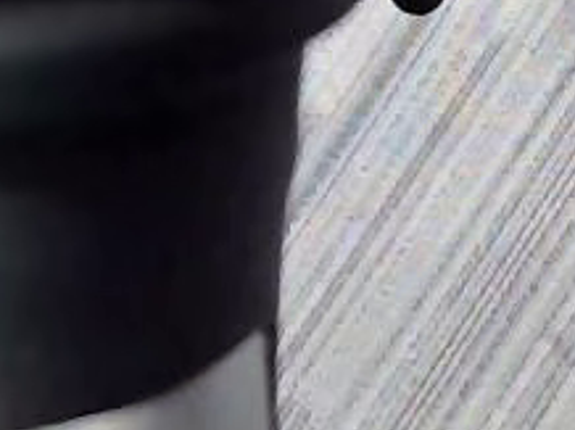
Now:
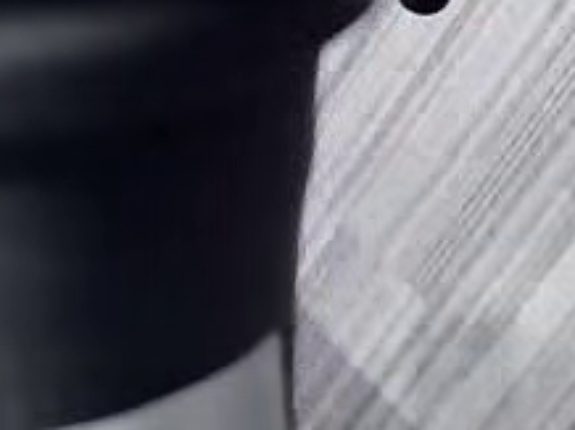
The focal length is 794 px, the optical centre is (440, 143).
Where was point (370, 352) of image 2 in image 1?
out of view
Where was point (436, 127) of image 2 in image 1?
[396, 279]
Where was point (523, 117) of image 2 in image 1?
[492, 263]
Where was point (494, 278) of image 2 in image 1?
out of view
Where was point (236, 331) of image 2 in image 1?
on the gripper
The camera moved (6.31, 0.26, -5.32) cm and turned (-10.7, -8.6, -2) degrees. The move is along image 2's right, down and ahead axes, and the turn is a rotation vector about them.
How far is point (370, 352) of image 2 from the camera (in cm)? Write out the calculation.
Match in image 1: out of view, so can't triangulate
Depth by eye: about 72.0 cm
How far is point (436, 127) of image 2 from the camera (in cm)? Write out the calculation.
Match in image 1: (396, 279)
Lens distortion: small
With the camera's turn undone = (396, 279) rotated by (10.7, 8.6, 2) degrees = (513, 130)
Shift in x = 513 - 436 = 77 px
Pixels from centre = 513 - 440 = 73 px
Depth = (focal length * move right - pixels from centre * move ahead) / shift = (794 * 6.31 - 73 * (-5.32)) / 77 = (5010.14 - (-388.36)) / 77 = 5398.5 / 77 = 70.1 cm
